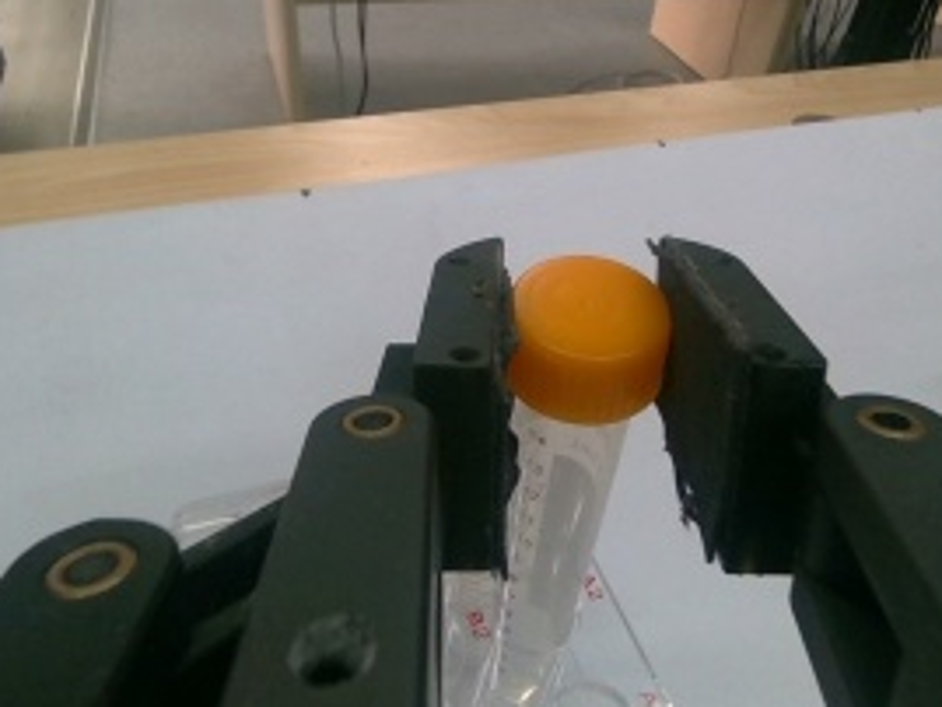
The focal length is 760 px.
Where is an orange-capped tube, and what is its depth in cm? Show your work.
Position in the image: (586, 341)
Opposite edges: (517, 337), (668, 344)
Size in pixels = √((668 - 517)² + (344 - 337)²) = 151 px
Physical size ≈ 1.9 cm
Distance = focal length × physical size / size in pixels = 760 × 1.9 / 151 = 9.6 cm
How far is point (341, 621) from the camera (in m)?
0.049
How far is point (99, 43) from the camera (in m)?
2.013
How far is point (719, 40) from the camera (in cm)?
194.4
